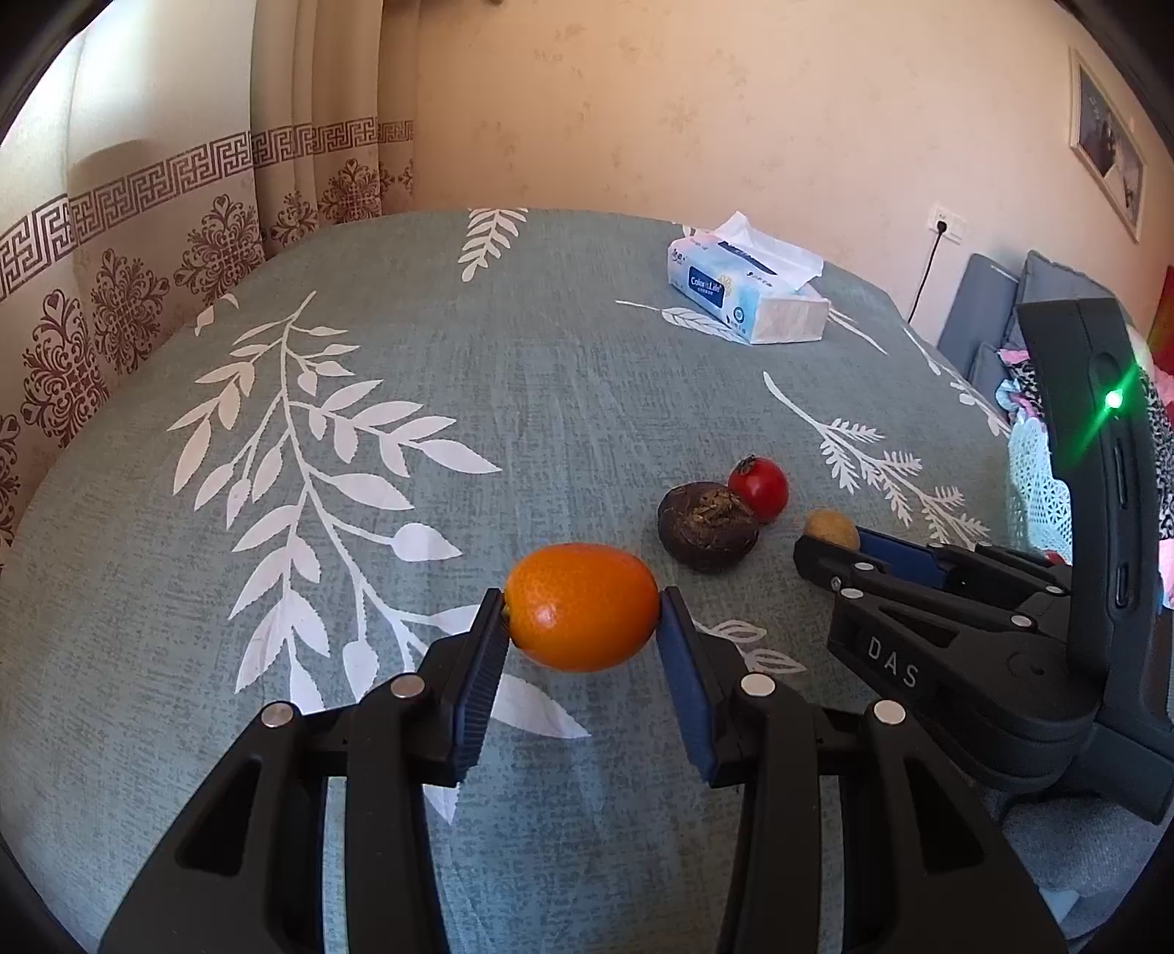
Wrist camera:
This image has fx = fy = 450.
> Tell me the distance from the viewpoint to the orange kumquat at x=580, y=607. Answer in millimeters. A rough figure will do.
approx. 103 mm
> To grasp the orange kumquat at x=580, y=607, what opening width is needed? Answer in millimeters. A rough figure will do.
approx. 39 mm
